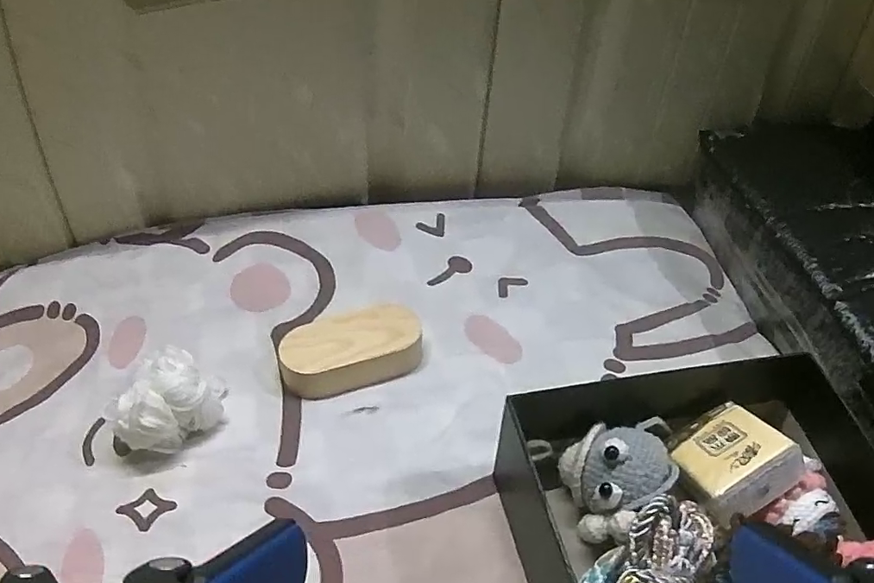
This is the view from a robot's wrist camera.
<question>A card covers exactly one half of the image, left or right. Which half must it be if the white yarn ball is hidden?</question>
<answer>left</answer>
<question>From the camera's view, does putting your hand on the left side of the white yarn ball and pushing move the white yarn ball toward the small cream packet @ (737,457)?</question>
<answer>yes</answer>
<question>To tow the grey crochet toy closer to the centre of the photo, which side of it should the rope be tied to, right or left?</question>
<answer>left</answer>
